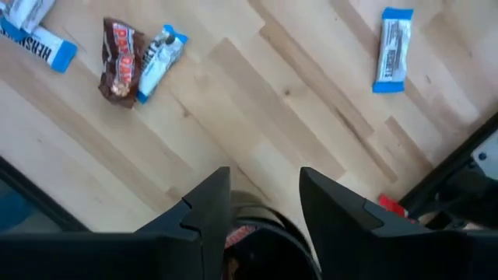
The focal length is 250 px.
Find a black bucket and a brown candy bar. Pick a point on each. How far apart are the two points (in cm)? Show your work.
Black bucket: at (268, 253), depth ≈ 30.9 cm
Brown candy bar: at (123, 46), depth ≈ 25.1 cm
Difference across the image ≈ 27.7 cm
Depth difference = 30.9 - 25.1 = 5.8 cm
Distance = √(difference across the image² + depth difference²) = √(27.7² + 5.8²) = 28.3 cm
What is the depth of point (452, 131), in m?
0.321
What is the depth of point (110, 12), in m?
0.269
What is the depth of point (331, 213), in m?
0.076
